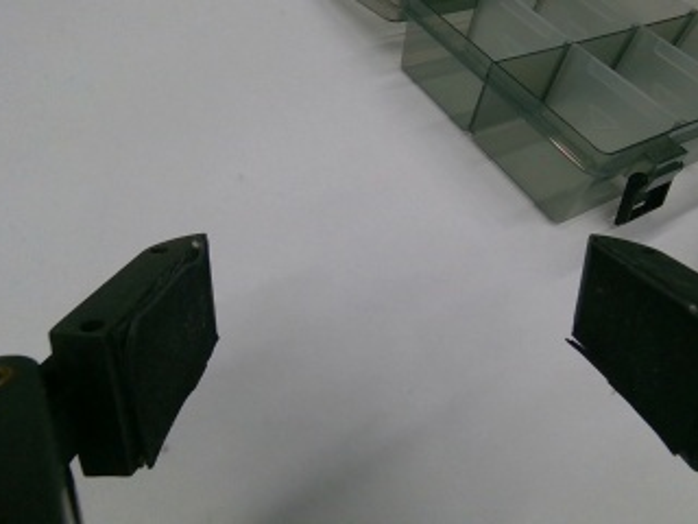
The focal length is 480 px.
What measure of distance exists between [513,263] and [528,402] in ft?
0.190

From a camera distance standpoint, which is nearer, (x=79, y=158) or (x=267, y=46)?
(x=79, y=158)

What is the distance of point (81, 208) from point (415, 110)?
15.9 centimetres

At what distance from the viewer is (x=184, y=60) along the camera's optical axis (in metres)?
0.248

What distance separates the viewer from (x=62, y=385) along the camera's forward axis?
0.069 m

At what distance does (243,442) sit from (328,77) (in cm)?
18.8

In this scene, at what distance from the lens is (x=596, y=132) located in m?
0.217

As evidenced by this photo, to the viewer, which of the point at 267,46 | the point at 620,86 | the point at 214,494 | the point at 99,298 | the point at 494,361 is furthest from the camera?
the point at 267,46

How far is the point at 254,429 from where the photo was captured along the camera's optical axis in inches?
5.65

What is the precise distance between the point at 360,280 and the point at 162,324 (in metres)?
0.105

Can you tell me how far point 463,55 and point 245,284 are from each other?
0.452ft

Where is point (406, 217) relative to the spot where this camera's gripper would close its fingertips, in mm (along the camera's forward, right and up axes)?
(88, 10, 21)

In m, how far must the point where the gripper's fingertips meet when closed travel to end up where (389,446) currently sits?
0.063

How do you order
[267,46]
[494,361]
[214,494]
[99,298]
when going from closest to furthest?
[99,298] < [214,494] < [494,361] < [267,46]

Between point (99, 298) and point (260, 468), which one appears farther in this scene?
point (260, 468)

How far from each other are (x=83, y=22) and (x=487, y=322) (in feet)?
0.857

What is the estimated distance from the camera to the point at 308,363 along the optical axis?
157 mm

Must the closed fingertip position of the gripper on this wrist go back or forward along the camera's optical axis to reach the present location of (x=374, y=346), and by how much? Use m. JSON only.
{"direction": "forward", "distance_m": 0.052}

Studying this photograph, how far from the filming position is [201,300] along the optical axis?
0.310 feet

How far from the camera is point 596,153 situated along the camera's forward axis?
171 mm

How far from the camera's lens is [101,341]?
0.066 m

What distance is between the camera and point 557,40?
0.720 ft

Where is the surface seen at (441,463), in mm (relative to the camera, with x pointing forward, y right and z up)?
(142, 28, -61)

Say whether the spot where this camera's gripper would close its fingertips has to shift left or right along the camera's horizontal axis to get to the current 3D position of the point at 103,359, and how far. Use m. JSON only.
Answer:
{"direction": "left", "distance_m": 0.048}

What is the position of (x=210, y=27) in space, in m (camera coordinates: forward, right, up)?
(0.269, -0.078, 0.132)

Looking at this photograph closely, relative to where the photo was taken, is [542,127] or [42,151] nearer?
[542,127]

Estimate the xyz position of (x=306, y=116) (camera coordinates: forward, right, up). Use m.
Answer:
(0.230, -0.020, 0.070)
